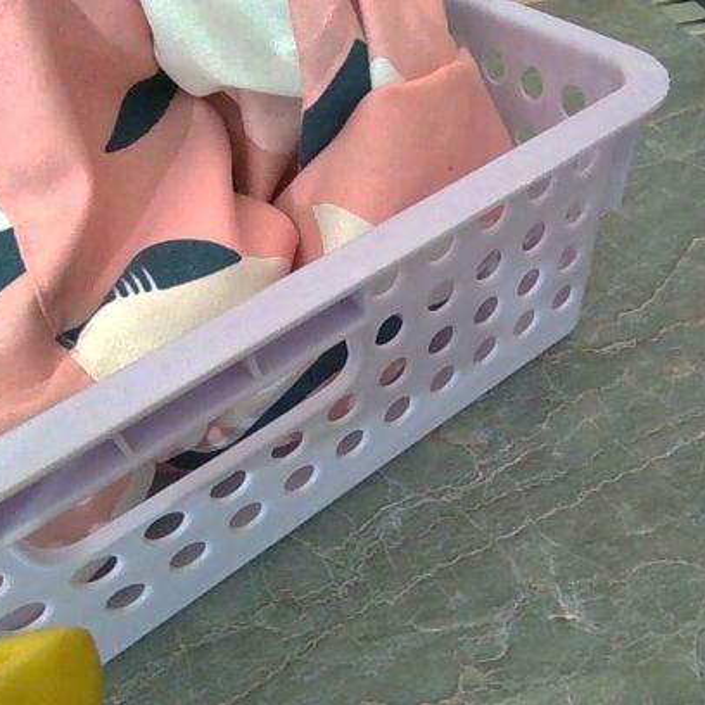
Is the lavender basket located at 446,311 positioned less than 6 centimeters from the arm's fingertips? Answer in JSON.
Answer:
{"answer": false}
